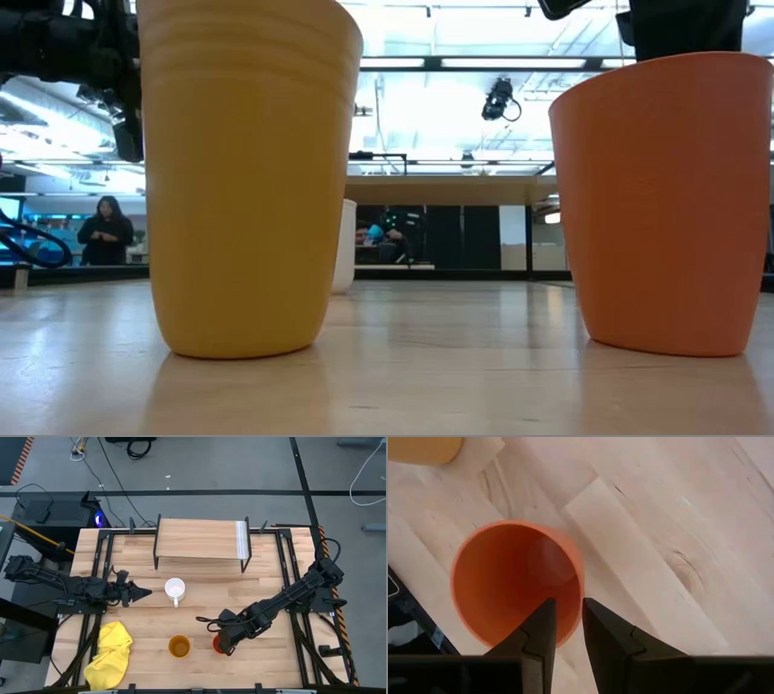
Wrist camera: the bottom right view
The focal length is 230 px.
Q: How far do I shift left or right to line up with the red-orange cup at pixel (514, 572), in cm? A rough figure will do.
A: 4 centimetres left
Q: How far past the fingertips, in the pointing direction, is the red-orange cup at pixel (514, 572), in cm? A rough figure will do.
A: 9 centimetres
